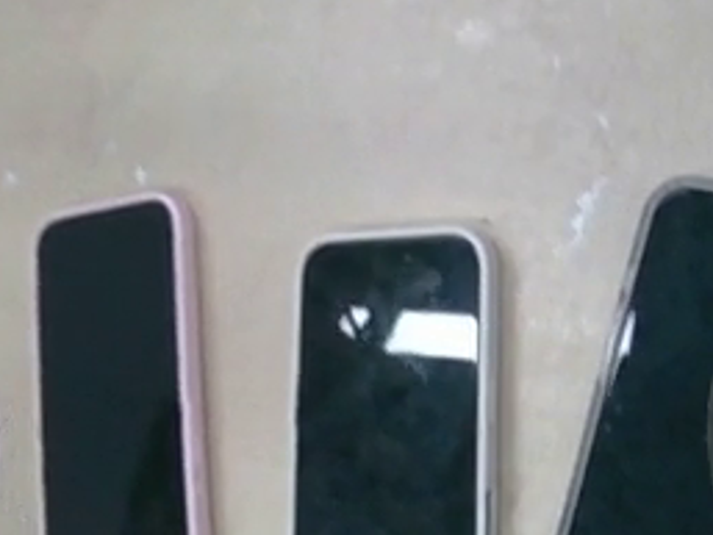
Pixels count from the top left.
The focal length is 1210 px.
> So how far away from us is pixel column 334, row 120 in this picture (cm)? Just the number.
45.1
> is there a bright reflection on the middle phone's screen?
yes, there is
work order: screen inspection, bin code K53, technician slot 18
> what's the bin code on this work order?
the bin code is K53.
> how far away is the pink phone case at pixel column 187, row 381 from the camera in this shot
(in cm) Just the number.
45.6
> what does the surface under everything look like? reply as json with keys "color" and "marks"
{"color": "beige", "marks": "whitish scuffs"}
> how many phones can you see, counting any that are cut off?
there are three phones.
